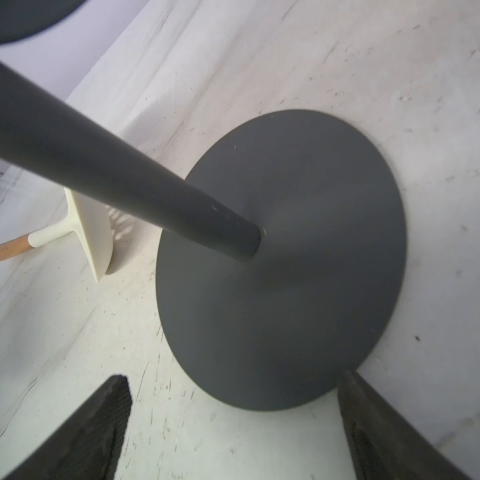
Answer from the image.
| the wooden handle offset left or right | left: 30.3 cm |
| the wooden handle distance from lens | 35.7 cm |
